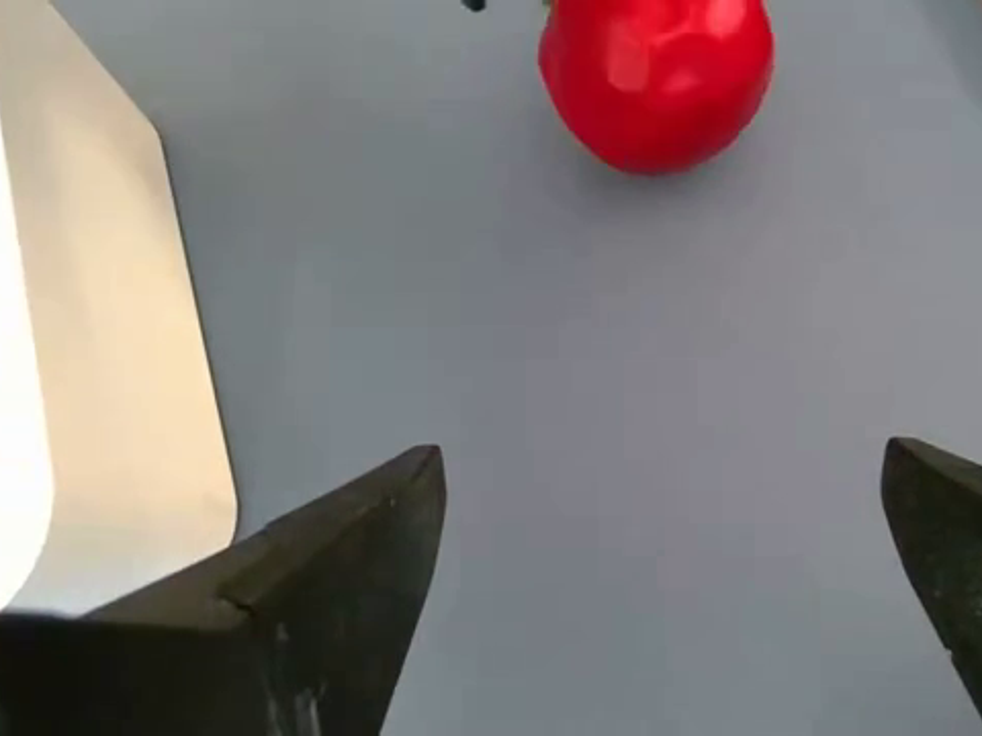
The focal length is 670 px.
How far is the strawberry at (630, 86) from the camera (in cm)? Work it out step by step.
True span ~ 6.5 cm
Edges: (545, 86), (768, 86)
Span in the image = 768 - 545 = 223 px
Distance = focal length * true span / span in the image = 670 * 6.5 / 223 = 19.5 cm
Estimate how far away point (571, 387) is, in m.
0.21
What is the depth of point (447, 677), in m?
0.19
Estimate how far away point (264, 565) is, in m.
0.07
